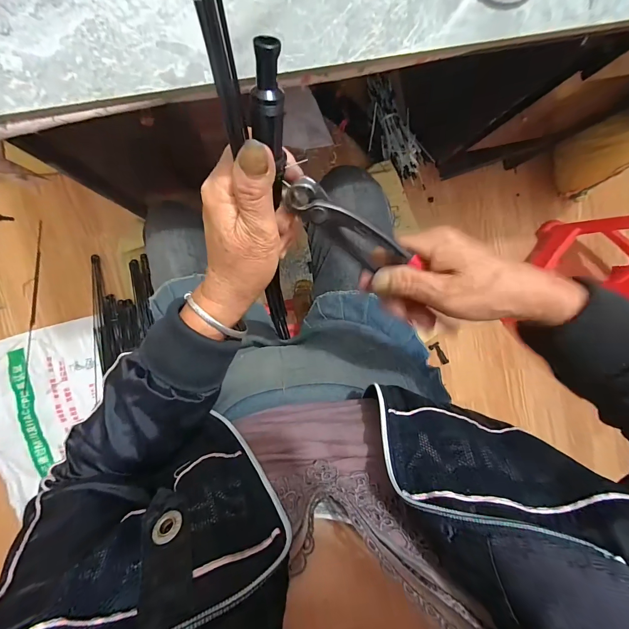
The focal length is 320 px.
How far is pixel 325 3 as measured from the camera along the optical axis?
303 mm

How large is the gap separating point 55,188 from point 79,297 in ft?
1.142

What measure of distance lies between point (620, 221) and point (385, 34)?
3.365 ft

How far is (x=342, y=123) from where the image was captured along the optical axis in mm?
1083

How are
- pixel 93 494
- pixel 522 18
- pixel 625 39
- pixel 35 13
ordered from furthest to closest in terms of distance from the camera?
pixel 625 39, pixel 522 18, pixel 35 13, pixel 93 494

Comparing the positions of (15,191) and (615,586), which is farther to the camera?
(15,191)

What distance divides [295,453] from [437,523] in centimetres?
10.8

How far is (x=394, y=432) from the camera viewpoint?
0.759 feet

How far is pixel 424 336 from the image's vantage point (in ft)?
3.863

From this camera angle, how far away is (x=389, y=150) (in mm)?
1077

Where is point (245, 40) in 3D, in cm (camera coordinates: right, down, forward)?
(-6.3, -24.9, 29.5)

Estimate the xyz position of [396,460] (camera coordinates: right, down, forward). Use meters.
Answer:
(0.054, 0.096, 0.213)

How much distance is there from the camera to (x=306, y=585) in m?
0.174

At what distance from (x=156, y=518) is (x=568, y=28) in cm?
55.7

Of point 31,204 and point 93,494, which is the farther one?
point 31,204

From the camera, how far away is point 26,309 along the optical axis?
3.437 ft

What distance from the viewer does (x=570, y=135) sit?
0.978 m

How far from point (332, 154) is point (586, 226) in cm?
85.5

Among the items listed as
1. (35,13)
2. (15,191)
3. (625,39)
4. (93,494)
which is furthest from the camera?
(15,191)

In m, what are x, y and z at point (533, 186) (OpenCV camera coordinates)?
(0.802, -0.470, 1.190)

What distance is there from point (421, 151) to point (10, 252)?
1.329 metres

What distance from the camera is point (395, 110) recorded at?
3.523 ft

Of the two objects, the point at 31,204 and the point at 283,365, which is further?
the point at 31,204
